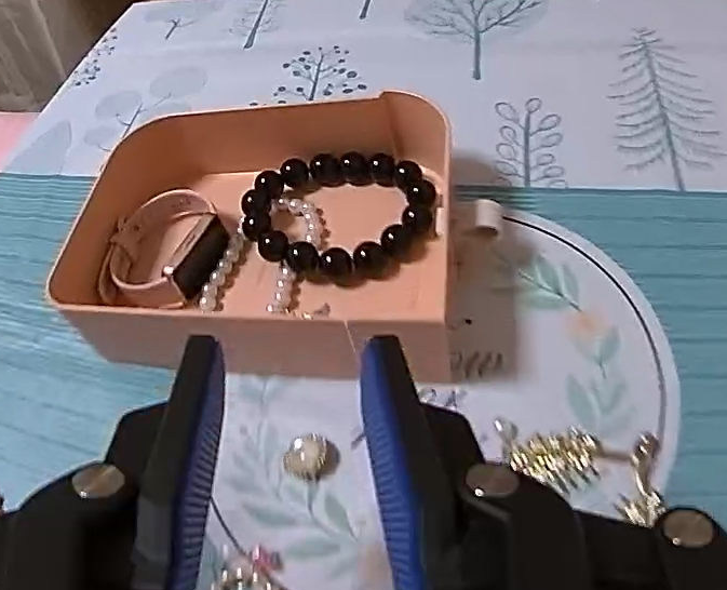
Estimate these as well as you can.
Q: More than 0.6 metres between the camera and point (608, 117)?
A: No
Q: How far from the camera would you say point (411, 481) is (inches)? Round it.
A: 3 inches
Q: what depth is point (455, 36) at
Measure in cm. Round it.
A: 41 centimetres
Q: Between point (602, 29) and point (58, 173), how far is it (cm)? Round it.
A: 37 centimetres
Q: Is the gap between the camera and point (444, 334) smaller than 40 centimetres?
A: Yes
